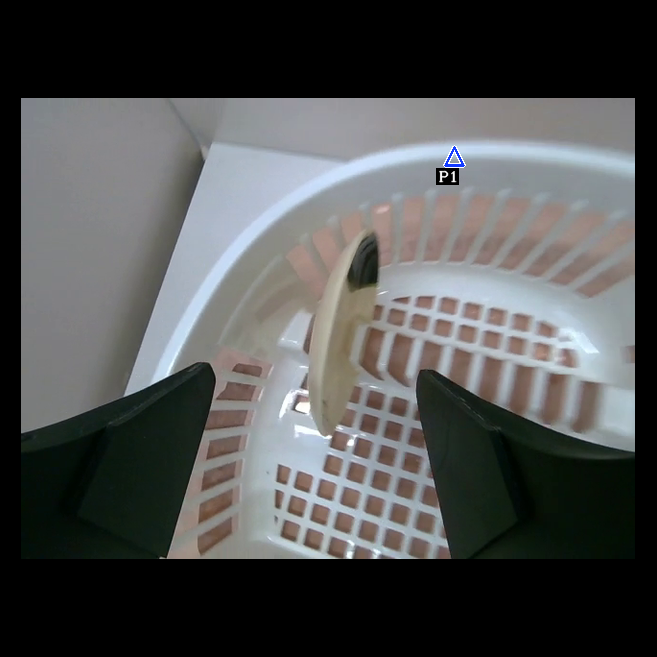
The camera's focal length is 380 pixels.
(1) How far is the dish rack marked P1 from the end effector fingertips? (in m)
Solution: 0.15
